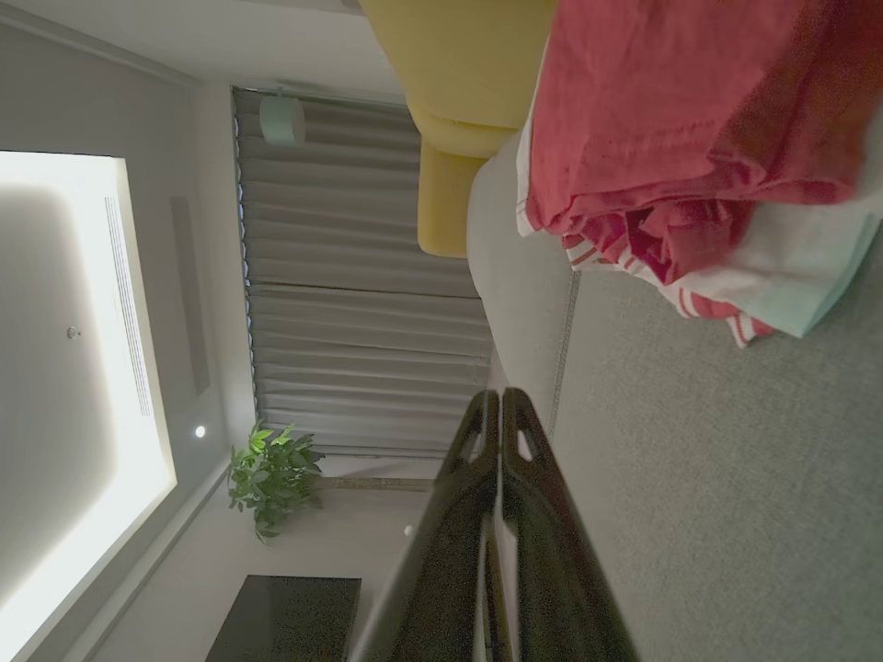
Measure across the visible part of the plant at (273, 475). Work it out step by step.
Real span ~ 68.6 cm
Opposite edges: (238, 508), (311, 441)
Apparent span = sqrt((311 - 238)**2 + (508 - 441)**2) = 99 px
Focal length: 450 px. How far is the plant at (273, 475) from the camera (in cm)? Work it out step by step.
Depth = focal length * real span / apparent span = 450 * 68.6 / 99 = 311.8 cm
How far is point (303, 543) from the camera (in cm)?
316.7
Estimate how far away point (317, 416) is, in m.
4.047
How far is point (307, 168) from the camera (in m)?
3.323
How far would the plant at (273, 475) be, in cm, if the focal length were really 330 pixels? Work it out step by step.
Depth = focal length * real span / apparent span = 330 * 68.6 / 99 = 228.7 cm
